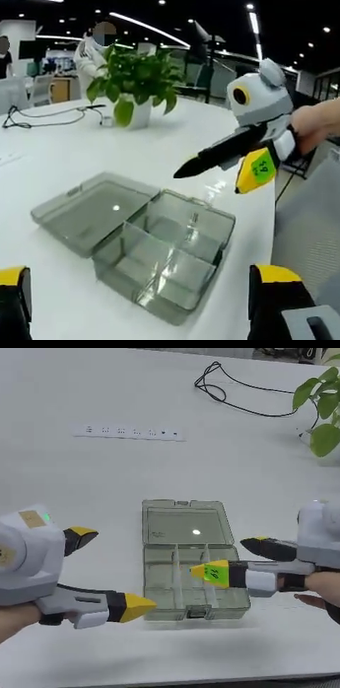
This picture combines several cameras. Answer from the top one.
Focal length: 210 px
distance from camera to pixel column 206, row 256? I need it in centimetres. around 26.0 cm
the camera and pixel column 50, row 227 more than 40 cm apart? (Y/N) N
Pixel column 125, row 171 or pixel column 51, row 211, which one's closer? pixel column 51, row 211
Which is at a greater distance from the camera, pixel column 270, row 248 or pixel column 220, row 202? pixel column 220, row 202
